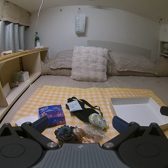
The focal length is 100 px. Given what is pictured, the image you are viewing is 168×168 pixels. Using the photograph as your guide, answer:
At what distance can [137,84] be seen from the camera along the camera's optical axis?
90.6cm

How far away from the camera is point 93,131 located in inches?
13.57

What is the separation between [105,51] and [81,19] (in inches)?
23.55

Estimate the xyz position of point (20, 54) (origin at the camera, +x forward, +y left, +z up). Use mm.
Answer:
(585, 470, 237)

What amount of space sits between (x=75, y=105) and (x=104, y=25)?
4.168 feet

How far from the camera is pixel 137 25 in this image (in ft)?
4.007

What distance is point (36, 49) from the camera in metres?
0.879

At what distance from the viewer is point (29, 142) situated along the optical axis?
0.170ft

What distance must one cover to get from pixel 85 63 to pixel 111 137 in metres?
0.728

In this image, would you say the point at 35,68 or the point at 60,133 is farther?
the point at 35,68

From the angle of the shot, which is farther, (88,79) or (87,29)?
(87,29)

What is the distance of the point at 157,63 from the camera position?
4.231 feet

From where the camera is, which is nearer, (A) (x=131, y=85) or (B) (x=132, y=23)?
(A) (x=131, y=85)

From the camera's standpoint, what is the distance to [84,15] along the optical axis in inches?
42.32

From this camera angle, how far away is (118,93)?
71.3 centimetres

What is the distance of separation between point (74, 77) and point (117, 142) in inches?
36.55

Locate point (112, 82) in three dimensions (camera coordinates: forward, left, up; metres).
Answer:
(0.935, -0.281, 0.019)
